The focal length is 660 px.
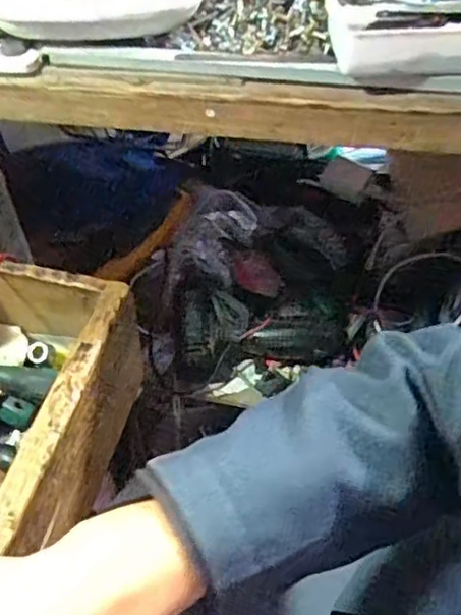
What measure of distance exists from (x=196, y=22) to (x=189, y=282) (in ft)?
1.136

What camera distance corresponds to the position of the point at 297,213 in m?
0.816

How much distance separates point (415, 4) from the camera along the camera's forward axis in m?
0.454

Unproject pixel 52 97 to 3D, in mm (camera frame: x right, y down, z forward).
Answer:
(-135, -157, 489)

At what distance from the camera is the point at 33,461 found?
37.5cm

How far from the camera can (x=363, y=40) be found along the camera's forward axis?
421 mm

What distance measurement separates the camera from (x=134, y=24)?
1.571 ft

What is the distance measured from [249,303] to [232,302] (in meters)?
0.021

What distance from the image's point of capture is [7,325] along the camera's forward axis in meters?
0.525

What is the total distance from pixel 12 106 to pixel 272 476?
0.347m

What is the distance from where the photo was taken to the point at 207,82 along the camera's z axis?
0.465 meters

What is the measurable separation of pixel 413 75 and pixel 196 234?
0.394m

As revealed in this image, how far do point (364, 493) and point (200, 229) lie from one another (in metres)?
0.513

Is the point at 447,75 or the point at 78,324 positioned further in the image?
the point at 78,324

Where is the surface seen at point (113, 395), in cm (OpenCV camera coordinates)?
(-14.1, 10.6, 76.6)

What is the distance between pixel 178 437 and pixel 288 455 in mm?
449

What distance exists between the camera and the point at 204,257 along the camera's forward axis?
2.597ft

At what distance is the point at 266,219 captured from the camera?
0.806 meters

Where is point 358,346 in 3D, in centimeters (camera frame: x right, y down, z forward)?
(13.9, 4.6, 75.8)
